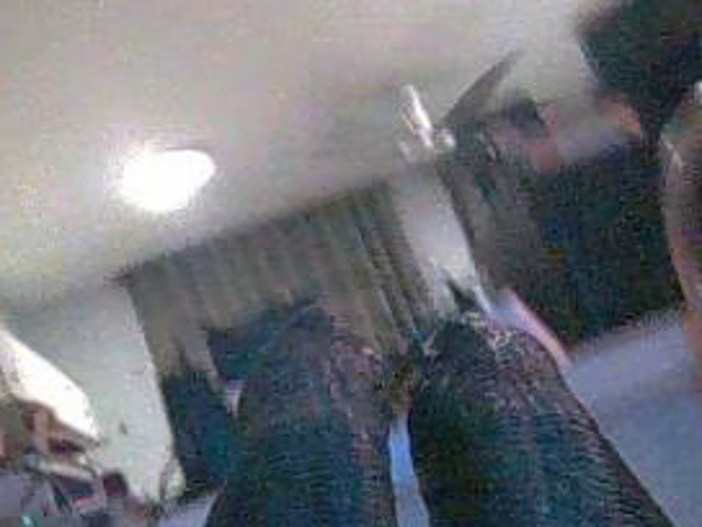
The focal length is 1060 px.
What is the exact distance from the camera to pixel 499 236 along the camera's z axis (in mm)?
782

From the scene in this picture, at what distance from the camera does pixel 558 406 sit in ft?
0.257

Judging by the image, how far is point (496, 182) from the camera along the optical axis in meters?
0.815

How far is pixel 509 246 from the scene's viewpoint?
0.771 meters

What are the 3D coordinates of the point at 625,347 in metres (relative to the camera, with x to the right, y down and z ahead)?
(0.163, 0.050, 0.632)

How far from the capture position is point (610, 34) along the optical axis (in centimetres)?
86.1

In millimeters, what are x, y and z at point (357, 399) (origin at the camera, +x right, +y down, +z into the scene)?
(0, 10, 79)

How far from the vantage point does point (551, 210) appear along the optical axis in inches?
29.97

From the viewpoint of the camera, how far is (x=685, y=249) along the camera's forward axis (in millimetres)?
608

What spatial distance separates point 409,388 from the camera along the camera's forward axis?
0.086 meters

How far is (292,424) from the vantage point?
0.245ft
